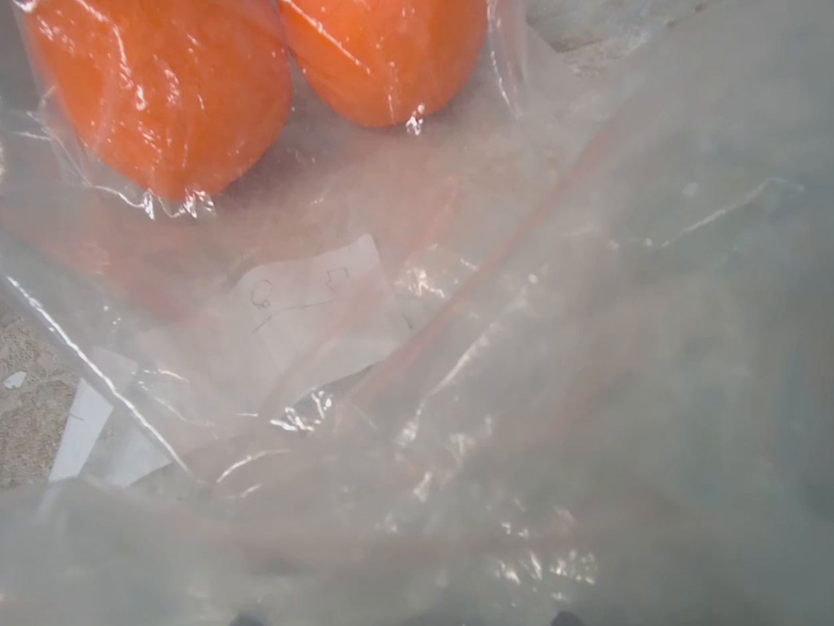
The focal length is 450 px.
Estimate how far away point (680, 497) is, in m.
0.112
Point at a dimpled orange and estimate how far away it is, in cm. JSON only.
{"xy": [379, 9], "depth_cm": 13.1}
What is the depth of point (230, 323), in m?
0.161
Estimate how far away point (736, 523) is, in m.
0.108
